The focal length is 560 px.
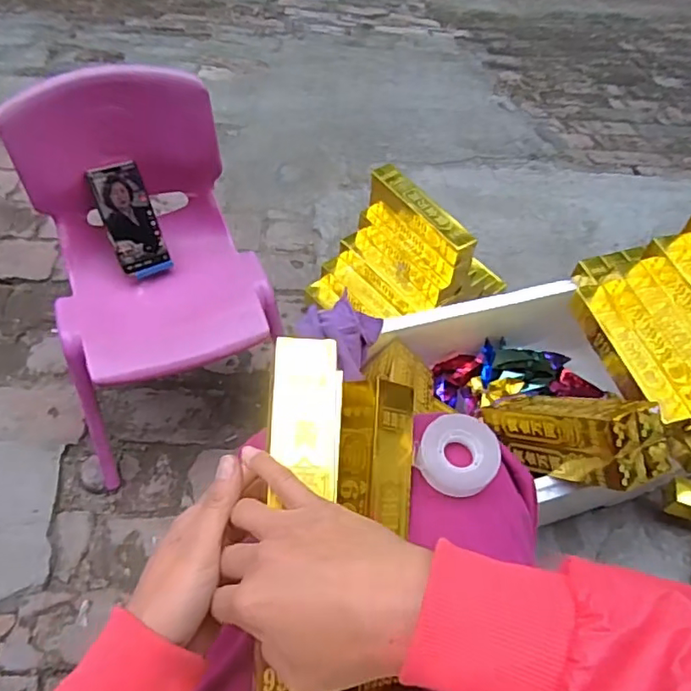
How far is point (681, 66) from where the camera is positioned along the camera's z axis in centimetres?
185.8

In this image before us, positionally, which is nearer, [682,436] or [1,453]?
[682,436]

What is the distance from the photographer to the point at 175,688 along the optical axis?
11.99 inches

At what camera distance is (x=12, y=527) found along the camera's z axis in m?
0.86

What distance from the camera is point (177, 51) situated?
5.622 feet

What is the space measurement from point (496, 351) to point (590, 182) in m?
0.64

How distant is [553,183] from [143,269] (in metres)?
0.98

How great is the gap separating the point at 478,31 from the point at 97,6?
54.02 inches

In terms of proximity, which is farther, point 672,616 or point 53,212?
point 53,212

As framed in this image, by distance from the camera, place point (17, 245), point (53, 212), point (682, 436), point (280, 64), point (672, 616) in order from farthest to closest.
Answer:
point (280, 64)
point (17, 245)
point (53, 212)
point (682, 436)
point (672, 616)

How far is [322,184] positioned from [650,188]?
0.78m

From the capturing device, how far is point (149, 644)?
296mm

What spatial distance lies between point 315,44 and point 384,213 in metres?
1.13

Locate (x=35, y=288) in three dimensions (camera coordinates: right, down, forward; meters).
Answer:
(-0.616, -0.114, 1.122)

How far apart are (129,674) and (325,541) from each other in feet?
0.41

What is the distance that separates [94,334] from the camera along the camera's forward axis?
0.78 meters

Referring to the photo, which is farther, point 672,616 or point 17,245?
point 17,245

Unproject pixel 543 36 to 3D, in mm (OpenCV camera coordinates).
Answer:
(731, -1141, 2086)

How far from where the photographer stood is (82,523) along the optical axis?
87.9cm

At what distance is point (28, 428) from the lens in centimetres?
95.2

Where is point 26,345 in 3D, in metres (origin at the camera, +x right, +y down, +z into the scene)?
(-0.595, -0.001, 1.054)

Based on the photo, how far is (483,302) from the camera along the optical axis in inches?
34.52

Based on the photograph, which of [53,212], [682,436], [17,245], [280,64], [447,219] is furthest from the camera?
[280,64]
